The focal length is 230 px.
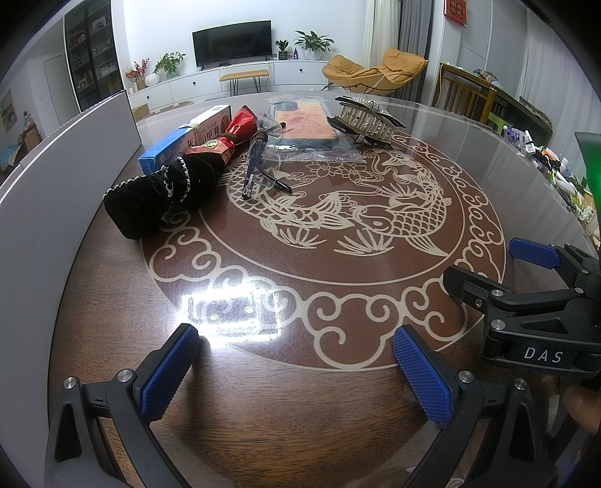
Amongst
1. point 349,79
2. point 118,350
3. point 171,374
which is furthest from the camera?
point 349,79

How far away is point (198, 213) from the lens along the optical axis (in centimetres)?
16.3

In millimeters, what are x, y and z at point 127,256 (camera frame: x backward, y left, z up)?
(-139, 125, 2)

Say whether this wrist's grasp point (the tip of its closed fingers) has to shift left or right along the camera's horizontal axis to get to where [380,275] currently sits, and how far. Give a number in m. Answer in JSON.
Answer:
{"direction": "right", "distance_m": 0.051}

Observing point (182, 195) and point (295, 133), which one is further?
point (295, 133)

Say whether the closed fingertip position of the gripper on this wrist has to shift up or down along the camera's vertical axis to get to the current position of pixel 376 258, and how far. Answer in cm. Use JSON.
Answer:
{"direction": "up", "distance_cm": 3.5}

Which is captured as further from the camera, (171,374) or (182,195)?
(182,195)

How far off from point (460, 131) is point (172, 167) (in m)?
0.528

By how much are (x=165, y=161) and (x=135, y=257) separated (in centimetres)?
8.5

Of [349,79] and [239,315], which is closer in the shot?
[239,315]

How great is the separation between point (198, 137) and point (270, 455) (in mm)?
254

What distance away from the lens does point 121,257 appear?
138mm

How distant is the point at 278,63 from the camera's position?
180.8cm

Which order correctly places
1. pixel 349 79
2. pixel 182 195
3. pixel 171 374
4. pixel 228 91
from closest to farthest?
pixel 171 374
pixel 182 195
pixel 349 79
pixel 228 91

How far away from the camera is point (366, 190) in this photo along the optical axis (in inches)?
7.12

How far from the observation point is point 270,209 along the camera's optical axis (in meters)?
0.164

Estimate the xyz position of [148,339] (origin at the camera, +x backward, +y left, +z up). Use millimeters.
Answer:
(-104, 82, -45)

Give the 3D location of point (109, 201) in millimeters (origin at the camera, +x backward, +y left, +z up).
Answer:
(-117, 127, 39)

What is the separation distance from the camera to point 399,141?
253 millimetres

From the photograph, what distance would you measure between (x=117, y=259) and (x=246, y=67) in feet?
8.724

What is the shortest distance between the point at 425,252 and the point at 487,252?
70mm

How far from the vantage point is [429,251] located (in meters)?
0.142

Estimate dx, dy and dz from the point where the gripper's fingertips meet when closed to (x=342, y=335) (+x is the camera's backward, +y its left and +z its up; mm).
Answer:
(21, -24, -4)

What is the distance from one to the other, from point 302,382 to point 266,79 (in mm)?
2728

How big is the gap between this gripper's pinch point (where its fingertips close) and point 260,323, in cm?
2.5

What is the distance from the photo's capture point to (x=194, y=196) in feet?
0.517

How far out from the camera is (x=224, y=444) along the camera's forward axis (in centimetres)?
7.6
